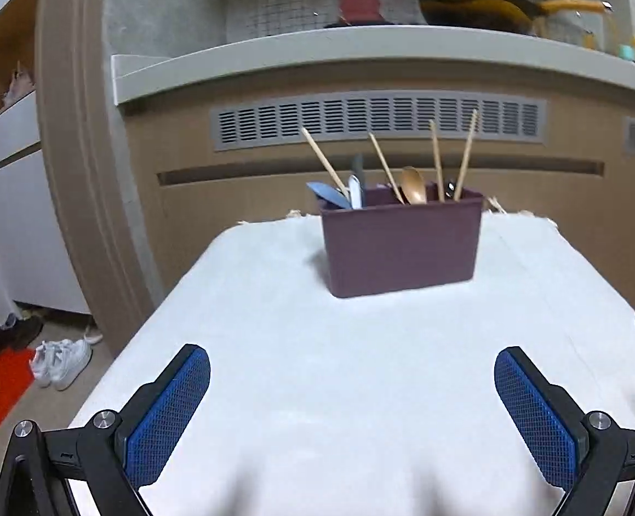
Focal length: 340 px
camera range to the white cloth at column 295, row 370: 285 millimetres.
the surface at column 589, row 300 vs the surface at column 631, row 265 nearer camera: The surface at column 589, row 300.
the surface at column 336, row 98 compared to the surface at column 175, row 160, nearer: The surface at column 336, row 98.
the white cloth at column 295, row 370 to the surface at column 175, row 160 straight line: 486 millimetres.
